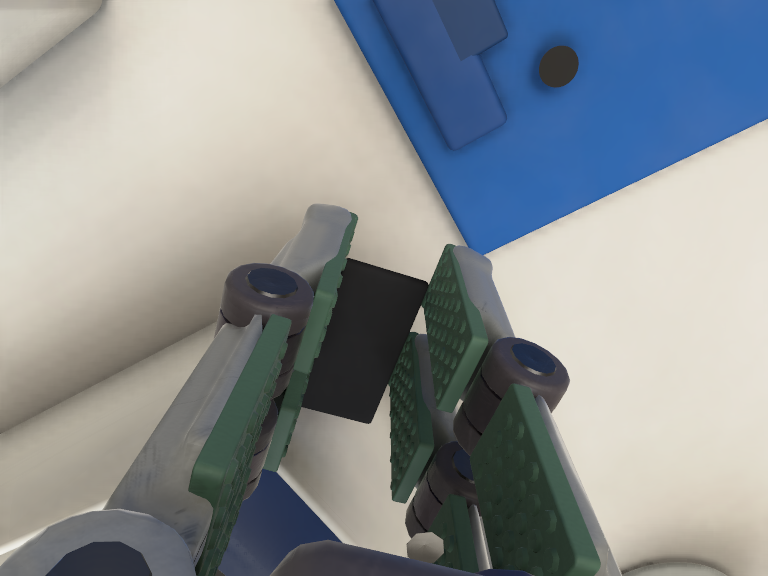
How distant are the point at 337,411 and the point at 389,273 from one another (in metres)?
0.052

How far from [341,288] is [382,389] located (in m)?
0.038

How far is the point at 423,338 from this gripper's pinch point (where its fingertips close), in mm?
21

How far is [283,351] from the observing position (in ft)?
0.269

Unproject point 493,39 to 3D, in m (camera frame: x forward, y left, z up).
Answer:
(0.184, -0.039, 0.088)

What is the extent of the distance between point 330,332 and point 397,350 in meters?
0.021

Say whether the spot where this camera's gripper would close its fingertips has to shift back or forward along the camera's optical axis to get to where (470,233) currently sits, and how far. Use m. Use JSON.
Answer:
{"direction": "forward", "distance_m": 0.091}

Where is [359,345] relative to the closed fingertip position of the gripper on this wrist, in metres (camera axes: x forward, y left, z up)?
(0.019, 0.004, -0.004)

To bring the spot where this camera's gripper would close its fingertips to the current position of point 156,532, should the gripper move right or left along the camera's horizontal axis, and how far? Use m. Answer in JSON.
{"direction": "left", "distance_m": 0.018}

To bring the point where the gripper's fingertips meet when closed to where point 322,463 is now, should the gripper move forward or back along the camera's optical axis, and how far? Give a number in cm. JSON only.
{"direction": "forward", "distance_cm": 4.4}

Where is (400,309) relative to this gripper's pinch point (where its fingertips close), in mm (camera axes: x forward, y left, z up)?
(13, -8, 7)

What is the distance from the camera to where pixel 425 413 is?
125mm

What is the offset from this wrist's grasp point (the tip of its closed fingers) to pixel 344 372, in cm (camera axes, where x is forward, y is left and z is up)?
(2.4, 0.9, -1.3)

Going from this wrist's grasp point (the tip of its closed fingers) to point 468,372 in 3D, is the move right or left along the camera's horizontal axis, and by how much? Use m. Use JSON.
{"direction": "right", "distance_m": 0.020}

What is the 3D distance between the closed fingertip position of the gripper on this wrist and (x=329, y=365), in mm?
28

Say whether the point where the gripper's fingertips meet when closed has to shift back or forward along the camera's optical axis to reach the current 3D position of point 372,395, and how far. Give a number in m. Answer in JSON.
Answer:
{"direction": "forward", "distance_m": 0.028}

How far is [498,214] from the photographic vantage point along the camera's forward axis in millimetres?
222

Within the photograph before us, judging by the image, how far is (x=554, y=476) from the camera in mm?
74

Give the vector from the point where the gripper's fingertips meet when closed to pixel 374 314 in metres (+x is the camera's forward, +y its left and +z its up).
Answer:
(0.014, 0.000, 0.006)

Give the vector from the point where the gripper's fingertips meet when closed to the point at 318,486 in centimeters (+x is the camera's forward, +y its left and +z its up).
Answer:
(3.6, 1.8, -5.2)
